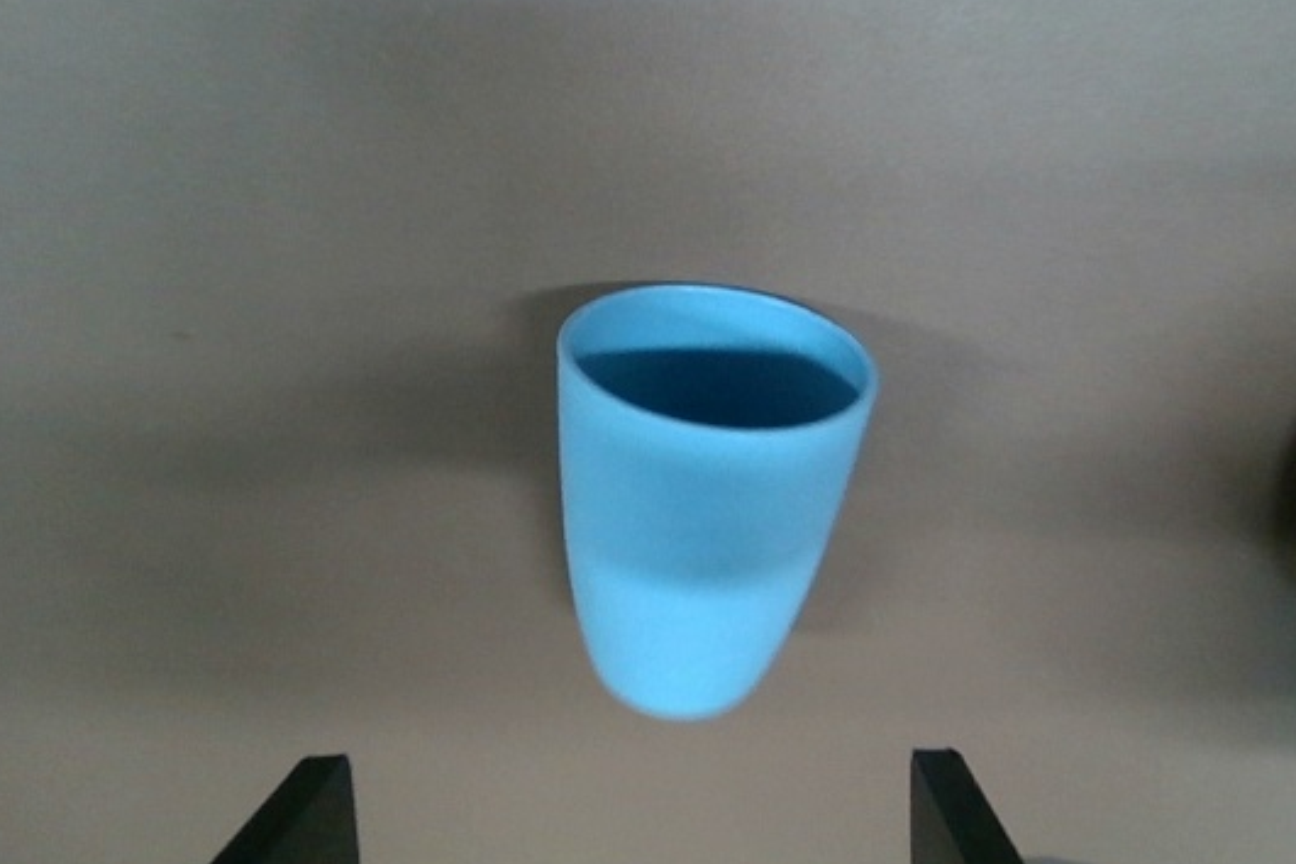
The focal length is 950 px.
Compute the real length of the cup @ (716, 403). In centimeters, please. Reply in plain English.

At its longest, the cup @ (716, 403) measures roughly 11.6 cm.

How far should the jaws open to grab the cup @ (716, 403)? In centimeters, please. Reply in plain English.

Side to side, the width of the cup @ (716, 403) is about 7.0 cm.

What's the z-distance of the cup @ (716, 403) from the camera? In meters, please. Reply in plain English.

The camera is separated from the cup @ (716, 403) by 0.269 m.

